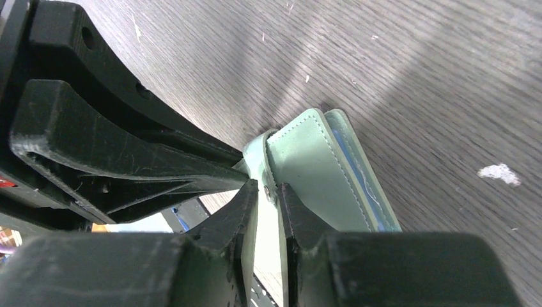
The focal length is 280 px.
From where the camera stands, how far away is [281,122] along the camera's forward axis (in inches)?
6.05

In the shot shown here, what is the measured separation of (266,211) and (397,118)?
0.309 ft

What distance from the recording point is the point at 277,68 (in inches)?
5.63

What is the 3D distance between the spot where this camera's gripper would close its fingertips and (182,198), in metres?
0.056

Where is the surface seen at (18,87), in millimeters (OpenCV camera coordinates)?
(-74, -19, 80)

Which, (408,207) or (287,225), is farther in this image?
(408,207)

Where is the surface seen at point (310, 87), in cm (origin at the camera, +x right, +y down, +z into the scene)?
(1.8, -3.2, 13.2)

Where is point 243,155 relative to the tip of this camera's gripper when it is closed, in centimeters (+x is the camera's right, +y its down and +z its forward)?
(-1.5, -1.6, 1.8)

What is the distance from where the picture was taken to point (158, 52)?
9.13 inches

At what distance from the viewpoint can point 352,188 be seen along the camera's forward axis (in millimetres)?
116

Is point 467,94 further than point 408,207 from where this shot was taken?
No

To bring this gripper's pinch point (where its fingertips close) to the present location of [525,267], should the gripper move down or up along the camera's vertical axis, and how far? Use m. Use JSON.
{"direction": "down", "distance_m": 0.021}

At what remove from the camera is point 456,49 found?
8.7cm

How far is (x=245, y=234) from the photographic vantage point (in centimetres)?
8.2

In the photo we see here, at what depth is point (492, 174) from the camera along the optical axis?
90mm

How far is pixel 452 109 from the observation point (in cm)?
9.3

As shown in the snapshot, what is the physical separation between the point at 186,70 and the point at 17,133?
0.149 meters

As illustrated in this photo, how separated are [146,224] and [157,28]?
0.263 metres

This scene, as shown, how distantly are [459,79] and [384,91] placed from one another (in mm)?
25

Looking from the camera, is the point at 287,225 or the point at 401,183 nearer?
the point at 287,225

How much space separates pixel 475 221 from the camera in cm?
9.9

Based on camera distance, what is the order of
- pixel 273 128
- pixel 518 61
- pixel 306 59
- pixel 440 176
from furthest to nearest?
pixel 273 128 → pixel 306 59 → pixel 440 176 → pixel 518 61

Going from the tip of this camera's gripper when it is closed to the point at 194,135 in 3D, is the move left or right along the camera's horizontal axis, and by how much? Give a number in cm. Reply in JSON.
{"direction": "left", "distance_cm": 3.8}

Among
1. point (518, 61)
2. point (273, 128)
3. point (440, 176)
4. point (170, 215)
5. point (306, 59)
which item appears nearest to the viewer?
point (518, 61)

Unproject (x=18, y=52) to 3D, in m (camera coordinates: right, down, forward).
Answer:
(-0.076, -0.031, 0.082)

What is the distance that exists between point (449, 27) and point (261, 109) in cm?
9.9
